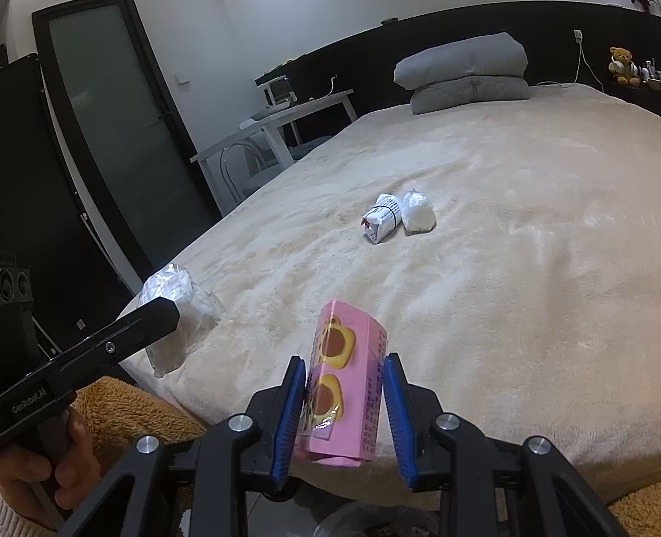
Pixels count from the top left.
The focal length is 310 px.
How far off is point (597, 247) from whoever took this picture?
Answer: 22.8 cm
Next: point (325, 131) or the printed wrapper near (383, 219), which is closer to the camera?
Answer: the printed wrapper near (383, 219)
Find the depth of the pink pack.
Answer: 10.4 cm
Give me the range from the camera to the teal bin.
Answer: I'd need a view that shows the teal bin, and this one doesn't.
